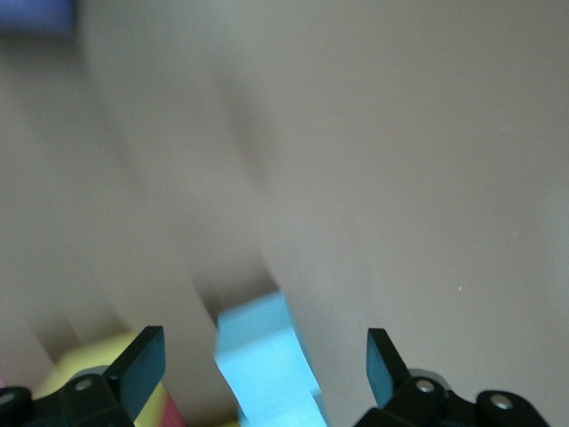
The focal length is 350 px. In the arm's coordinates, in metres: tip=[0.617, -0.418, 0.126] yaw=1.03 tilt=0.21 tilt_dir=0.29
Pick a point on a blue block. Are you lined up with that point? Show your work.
Blue block: at (261, 358)
Going straight down, the gripper lands at: (250, 256)
Gap right in the image ~ 0.002 m
Gap up in the image ~ -0.054 m
Image right, in the arm's axes = (cos(yaw), sin(yaw)) = (cos(1.03), sin(1.03)) = (0.515, 0.857)
Image up, in the arm's axes = (-sin(yaw), cos(yaw)) = (-0.857, 0.515)
Move = gap right * image right + gap up * image up = 0.002 * (0.515, 0.857) + (-0.054) * (-0.857, 0.515) = (0.047, -0.026) m
Goal = tip + move = (0.617, -0.418) + (0.047, -0.026) = (0.664, -0.444) m
Length of the move = sqrt(0.047**2 + (-0.026)**2) = 0.054 m
Lined up (within 0.02 m)? 0.054 >= 0.02, so no
